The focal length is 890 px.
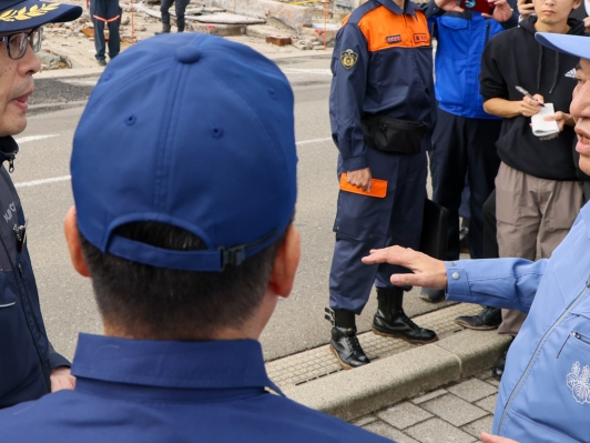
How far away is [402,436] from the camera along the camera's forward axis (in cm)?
419

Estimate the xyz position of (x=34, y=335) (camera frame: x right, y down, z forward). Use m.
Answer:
(-0.66, 0.28, 2.25)

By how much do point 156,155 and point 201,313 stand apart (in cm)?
21

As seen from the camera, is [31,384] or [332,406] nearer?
[31,384]

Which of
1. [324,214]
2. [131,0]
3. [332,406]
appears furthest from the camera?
[131,0]

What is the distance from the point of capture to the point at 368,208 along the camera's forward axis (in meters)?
4.81

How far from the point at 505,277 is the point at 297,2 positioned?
65.4 ft

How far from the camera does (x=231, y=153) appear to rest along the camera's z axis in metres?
1.06

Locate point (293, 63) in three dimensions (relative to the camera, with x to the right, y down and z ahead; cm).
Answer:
(-3, -273, 1521)

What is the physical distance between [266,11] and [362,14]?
14.6m

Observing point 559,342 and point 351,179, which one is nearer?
point 559,342

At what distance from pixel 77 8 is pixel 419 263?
1285 millimetres

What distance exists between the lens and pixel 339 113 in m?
4.68

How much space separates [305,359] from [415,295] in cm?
139

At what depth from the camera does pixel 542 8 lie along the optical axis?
4797 millimetres

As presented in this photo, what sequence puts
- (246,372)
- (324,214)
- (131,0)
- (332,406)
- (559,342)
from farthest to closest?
(131,0) → (324,214) → (332,406) → (559,342) → (246,372)

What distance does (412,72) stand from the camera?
4.76 metres

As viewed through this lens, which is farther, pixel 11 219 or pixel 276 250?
pixel 11 219

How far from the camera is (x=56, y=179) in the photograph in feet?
26.0

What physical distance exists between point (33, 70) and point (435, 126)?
349 cm

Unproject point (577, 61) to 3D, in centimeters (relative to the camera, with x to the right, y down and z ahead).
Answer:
(150, -85, 473)

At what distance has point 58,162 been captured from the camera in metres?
8.43

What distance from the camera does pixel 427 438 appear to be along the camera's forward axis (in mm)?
4195
